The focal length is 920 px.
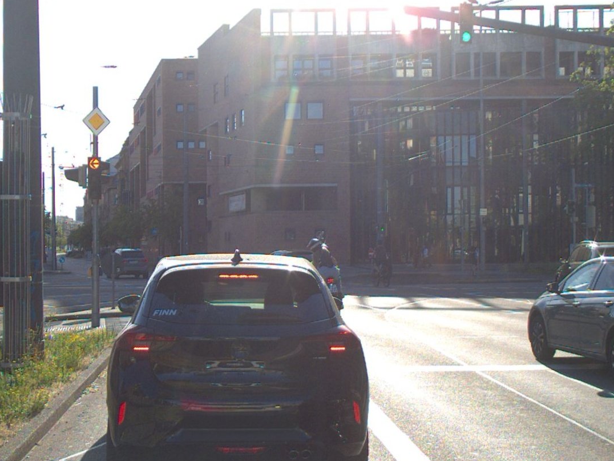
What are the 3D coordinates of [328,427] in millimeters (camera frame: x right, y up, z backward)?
(127, -1108, -5461)

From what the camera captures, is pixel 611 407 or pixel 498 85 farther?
pixel 498 85

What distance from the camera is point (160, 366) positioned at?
5.60m

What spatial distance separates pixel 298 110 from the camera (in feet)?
263

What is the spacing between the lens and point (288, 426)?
563 cm

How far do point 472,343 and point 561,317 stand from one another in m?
2.80

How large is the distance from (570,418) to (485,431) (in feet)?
3.93

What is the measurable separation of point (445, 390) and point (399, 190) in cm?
6449

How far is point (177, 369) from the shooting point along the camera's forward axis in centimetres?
546

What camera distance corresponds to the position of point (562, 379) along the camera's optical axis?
1115 centimetres

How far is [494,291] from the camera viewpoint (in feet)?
106

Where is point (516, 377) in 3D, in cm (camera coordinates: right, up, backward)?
(255, -171, -1137)

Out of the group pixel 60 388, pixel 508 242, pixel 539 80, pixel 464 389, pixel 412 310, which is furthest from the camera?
pixel 539 80

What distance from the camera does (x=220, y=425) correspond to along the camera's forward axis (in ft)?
18.3

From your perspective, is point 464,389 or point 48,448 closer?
point 48,448

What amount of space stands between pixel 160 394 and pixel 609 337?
23.7 feet

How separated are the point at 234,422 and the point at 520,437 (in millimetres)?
3260

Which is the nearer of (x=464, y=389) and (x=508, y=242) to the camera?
(x=464, y=389)

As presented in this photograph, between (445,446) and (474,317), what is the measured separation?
14.1 m

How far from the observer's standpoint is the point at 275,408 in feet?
17.8

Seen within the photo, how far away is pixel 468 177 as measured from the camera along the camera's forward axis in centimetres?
7282

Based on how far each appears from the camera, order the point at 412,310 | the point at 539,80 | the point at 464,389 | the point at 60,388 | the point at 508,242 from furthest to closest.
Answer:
1. the point at 539,80
2. the point at 508,242
3. the point at 412,310
4. the point at 464,389
5. the point at 60,388

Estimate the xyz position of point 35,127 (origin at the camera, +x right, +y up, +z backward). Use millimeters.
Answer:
(-3262, 1179, -10929)
